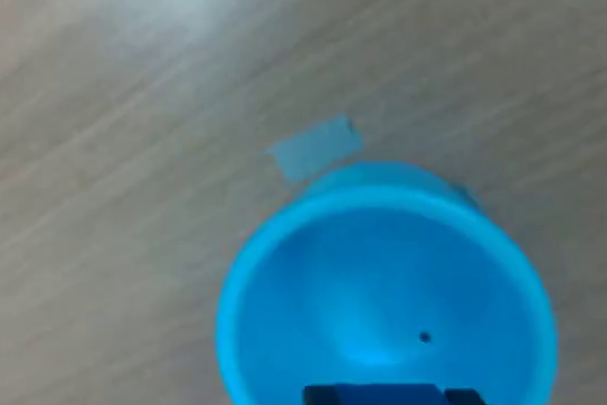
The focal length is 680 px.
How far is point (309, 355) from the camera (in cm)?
25.7
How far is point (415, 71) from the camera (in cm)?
25.4
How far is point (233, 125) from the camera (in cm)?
27.2
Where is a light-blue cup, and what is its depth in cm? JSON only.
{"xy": [387, 300], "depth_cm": 27.1}
